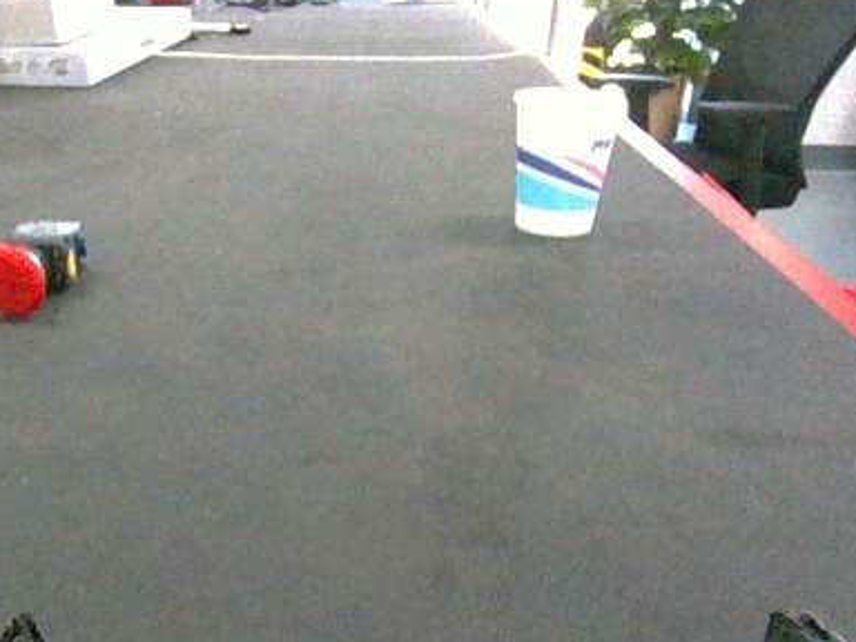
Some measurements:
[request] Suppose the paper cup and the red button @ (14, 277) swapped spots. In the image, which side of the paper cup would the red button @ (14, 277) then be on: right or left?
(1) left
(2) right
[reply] 2
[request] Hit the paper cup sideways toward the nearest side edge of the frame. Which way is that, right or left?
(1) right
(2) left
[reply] 1
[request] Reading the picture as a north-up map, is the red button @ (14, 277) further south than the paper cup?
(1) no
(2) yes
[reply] 2
